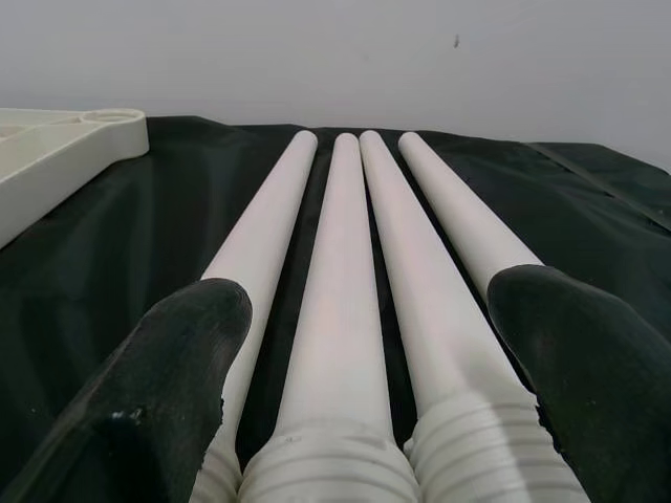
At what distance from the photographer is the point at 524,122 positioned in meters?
0.52

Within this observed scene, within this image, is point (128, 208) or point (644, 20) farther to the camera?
point (644, 20)

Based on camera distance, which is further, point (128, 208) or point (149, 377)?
point (128, 208)

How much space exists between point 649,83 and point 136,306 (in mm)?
598

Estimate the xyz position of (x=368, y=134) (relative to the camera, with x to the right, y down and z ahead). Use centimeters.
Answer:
(3.0, -10.1, 38.7)

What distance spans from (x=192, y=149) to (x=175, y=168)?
0.05m

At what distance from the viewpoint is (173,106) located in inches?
18.96

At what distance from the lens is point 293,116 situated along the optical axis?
19.56 inches

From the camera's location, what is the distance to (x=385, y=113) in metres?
0.50

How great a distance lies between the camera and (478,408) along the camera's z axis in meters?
0.11

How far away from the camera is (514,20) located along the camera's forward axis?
466 mm

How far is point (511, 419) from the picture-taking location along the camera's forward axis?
104mm

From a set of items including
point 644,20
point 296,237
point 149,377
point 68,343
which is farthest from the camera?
point 644,20

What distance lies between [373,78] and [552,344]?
1.505ft

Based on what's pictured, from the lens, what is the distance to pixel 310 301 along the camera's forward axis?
17.4cm

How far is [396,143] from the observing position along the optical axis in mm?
463

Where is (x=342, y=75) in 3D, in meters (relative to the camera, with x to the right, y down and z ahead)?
(0.007, -0.193, 0.482)

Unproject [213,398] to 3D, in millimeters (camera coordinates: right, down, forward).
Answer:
(-22, 28, 77)

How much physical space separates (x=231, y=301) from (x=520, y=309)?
60 mm

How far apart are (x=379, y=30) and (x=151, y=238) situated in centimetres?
34.0

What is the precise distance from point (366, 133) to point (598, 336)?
1.128ft

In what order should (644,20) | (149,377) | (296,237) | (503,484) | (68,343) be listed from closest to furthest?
1. (149,377)
2. (503,484)
3. (68,343)
4. (296,237)
5. (644,20)
